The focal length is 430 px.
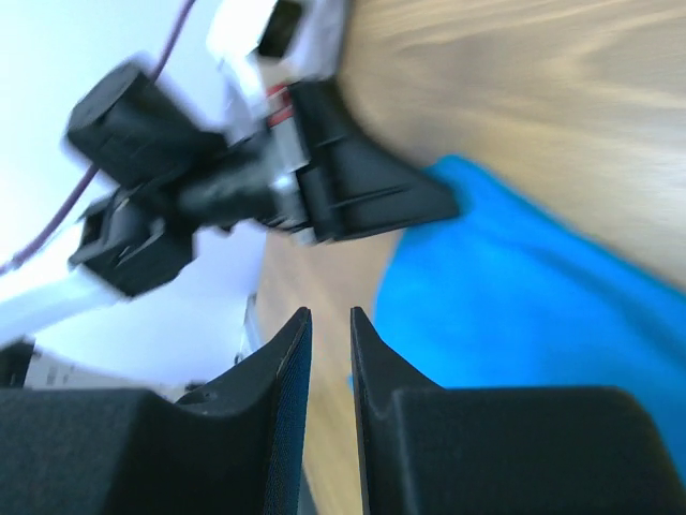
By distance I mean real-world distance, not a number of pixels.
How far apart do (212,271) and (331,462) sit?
0.467m

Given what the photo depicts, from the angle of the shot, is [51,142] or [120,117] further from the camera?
[51,142]

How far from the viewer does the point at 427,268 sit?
0.863 ft

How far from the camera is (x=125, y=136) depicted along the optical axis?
0.244 metres

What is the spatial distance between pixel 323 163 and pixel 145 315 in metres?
0.658

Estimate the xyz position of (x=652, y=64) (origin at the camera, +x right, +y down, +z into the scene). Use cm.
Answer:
(11.9, -7.6, 16.3)

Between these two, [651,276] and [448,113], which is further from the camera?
[448,113]

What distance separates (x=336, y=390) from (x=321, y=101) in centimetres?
28.0

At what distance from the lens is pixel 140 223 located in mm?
295

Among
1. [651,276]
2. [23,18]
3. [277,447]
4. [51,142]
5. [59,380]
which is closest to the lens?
[277,447]

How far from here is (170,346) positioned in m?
0.842

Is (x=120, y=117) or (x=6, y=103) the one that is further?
(x=6, y=103)

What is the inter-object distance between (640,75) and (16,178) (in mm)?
718

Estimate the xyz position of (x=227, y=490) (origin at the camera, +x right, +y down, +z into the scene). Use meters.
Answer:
(-0.015, 0.030, 0.055)

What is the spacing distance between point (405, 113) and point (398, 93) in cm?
2.4

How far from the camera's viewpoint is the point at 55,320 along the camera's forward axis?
364 millimetres

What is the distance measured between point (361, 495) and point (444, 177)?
0.226m

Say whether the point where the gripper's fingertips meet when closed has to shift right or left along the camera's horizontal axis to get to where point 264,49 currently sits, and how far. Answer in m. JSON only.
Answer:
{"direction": "left", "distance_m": 0.042}

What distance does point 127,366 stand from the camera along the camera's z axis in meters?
0.837

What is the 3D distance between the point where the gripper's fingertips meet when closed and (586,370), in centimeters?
10.6

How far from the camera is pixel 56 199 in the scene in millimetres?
619

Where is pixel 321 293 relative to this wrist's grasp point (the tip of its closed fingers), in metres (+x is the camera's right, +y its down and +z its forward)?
(-0.021, 0.017, 0.320)

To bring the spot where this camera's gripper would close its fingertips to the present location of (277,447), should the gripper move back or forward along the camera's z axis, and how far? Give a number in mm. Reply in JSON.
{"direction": "back", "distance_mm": 76}

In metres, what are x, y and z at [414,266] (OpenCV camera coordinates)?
(0.045, 0.004, 0.274)

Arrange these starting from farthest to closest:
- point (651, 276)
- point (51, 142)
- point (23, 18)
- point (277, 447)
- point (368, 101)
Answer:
point (51, 142) > point (23, 18) > point (368, 101) > point (651, 276) > point (277, 447)

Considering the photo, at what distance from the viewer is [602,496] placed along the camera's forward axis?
0.029m

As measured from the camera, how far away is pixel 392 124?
1.133 ft
